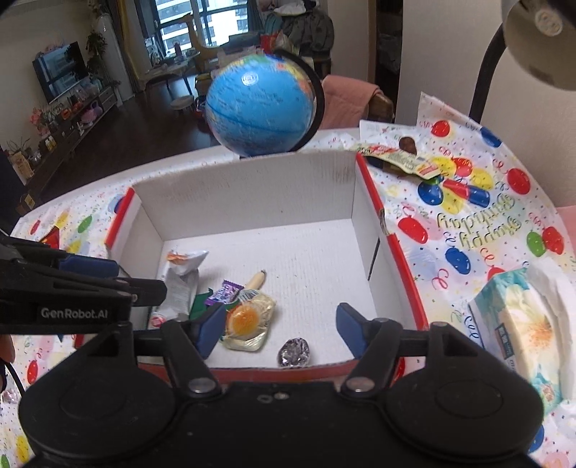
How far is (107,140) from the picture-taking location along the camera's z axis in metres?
2.474

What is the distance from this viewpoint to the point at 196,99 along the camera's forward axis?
2.522 m

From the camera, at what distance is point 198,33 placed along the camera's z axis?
3239 millimetres

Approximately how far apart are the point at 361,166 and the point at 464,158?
0.848 feet

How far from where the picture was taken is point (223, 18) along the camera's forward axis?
3.145 metres

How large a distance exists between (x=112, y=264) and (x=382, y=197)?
0.353 m

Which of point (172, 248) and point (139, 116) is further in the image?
point (139, 116)

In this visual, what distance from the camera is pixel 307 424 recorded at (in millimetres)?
45

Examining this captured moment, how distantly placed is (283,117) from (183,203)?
0.162 meters

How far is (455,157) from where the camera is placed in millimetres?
383

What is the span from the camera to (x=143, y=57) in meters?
3.285

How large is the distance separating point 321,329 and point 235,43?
285.6 centimetres

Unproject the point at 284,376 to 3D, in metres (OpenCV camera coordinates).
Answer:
(0.001, 0.081, 0.153)

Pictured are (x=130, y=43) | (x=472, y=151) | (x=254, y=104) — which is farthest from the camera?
(x=130, y=43)

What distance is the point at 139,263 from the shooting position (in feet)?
0.963

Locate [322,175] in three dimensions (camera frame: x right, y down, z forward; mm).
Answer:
(46, -81, 304)

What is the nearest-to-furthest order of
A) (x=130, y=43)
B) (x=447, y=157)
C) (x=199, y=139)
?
(x=447, y=157) → (x=199, y=139) → (x=130, y=43)

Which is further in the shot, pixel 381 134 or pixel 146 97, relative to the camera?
pixel 146 97

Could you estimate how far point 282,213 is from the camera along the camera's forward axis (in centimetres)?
34.7

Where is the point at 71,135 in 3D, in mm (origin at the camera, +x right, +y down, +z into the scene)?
(-2536, -1317, 2260)

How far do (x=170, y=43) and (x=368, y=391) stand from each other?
515.3cm

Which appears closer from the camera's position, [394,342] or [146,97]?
[394,342]

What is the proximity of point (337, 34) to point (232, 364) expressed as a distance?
6.625 ft
